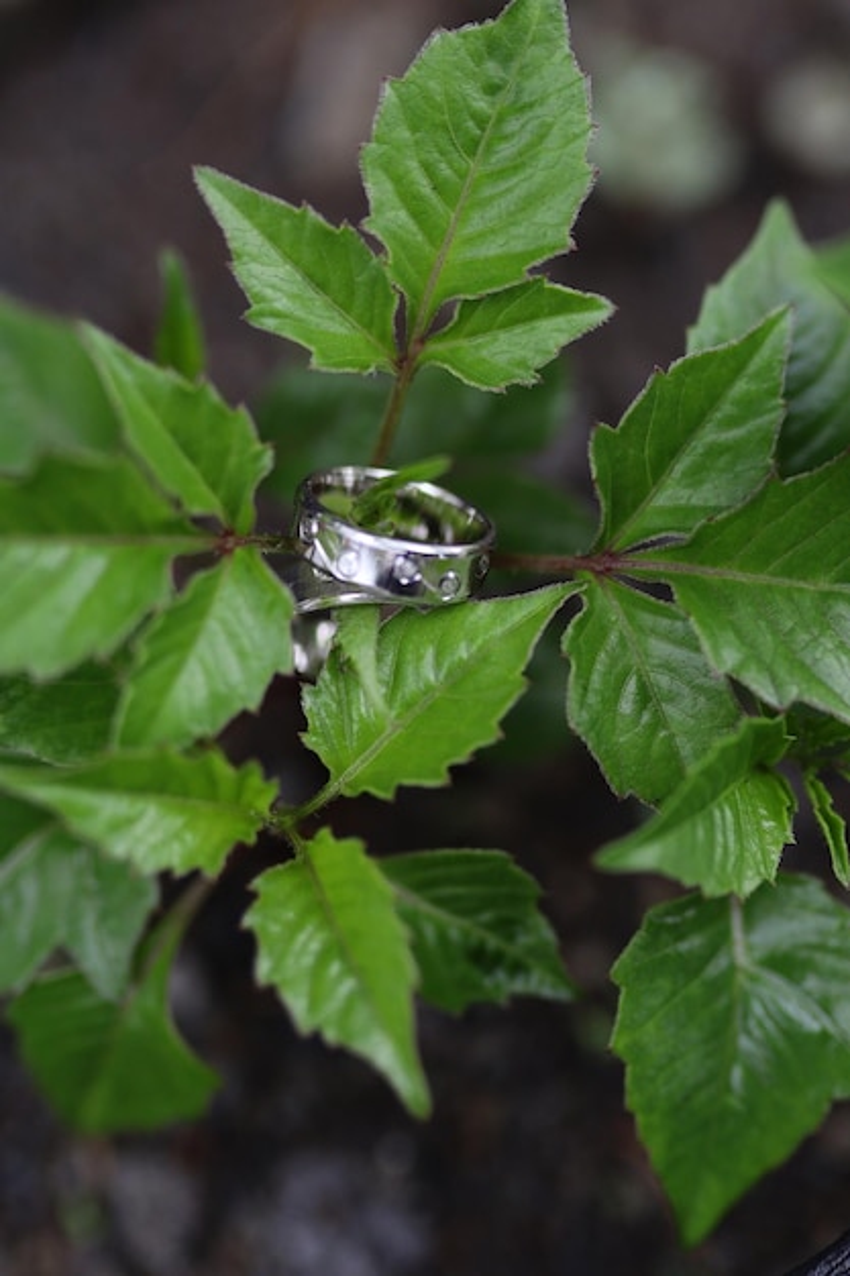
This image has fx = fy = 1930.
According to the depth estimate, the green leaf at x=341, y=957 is 186 mm from the camera.
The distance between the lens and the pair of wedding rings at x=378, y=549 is 194 mm.
